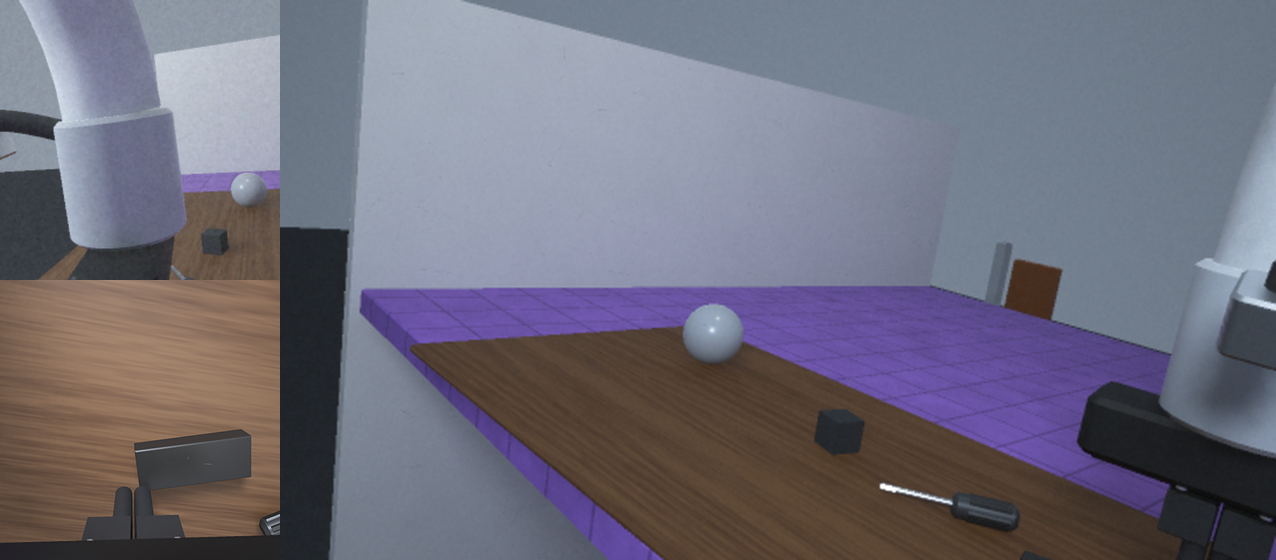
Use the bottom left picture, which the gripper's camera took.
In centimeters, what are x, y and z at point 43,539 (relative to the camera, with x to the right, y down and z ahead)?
(-7.4, 9.1, 18.5)

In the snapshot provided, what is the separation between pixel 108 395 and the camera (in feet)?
0.521

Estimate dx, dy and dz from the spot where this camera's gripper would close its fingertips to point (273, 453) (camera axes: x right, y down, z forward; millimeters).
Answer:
(101, -26, 15)

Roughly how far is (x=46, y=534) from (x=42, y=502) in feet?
0.090

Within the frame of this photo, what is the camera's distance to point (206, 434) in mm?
167

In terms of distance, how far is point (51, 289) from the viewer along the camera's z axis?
14.1cm

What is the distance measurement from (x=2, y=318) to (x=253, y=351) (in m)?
0.156

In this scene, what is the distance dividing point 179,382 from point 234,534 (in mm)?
130

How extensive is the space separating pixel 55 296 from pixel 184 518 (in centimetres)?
17.6

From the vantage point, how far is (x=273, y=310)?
15.0 cm

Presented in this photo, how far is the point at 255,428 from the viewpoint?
170 mm

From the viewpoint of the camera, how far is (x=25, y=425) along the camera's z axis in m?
0.161

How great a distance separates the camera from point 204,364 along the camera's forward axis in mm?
157

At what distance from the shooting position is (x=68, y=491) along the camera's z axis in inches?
6.91

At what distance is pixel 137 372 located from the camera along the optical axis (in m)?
0.156

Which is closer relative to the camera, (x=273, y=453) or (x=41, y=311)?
(x=41, y=311)

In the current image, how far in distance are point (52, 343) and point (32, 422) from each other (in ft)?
0.176

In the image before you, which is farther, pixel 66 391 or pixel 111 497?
pixel 111 497

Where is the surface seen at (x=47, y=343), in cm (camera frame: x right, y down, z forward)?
(-5.7, -4.7, 14.9)

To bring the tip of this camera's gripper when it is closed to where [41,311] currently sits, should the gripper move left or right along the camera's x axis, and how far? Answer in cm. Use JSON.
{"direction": "left", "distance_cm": 5.4}

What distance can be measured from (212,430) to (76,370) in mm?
100

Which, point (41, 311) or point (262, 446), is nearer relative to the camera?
point (41, 311)

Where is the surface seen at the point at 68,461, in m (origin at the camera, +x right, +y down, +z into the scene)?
(-0.050, 0.029, 0.170)

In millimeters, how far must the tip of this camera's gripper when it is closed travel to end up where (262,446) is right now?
98
